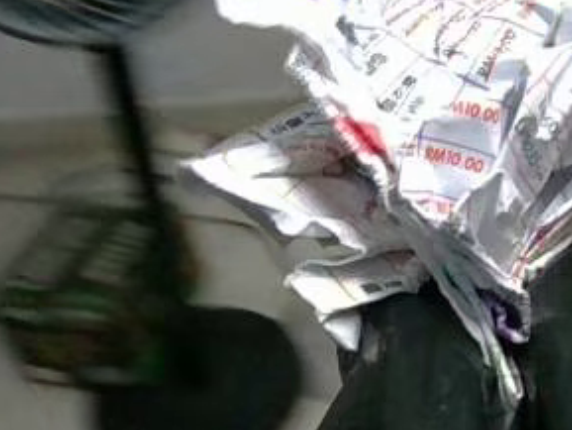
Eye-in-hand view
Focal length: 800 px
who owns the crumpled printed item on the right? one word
Unknown

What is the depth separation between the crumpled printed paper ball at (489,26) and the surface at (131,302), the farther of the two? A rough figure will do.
Around 94 centimetres.

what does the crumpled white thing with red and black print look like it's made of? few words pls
Thin paper or plastic sheet

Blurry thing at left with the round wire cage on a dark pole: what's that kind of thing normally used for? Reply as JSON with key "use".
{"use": "blowing air to cool people or a room"}

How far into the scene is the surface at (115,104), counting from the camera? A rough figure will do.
Around 84 centimetres.

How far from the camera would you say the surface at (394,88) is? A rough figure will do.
Around 9 centimetres.

